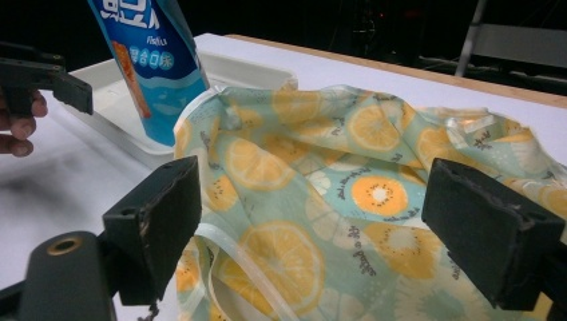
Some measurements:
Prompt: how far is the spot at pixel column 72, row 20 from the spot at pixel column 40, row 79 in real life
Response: 68.8 centimetres

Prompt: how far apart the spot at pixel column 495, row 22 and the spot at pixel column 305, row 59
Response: 151.1 centimetres

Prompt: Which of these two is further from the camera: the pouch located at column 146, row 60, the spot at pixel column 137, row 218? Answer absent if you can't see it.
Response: the pouch located at column 146, row 60

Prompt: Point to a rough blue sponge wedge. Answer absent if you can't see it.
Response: absent

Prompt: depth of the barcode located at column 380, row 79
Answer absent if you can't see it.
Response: absent

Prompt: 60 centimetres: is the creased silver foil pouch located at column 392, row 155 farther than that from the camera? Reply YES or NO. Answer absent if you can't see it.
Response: absent

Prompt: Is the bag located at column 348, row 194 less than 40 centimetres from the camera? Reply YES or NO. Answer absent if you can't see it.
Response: YES

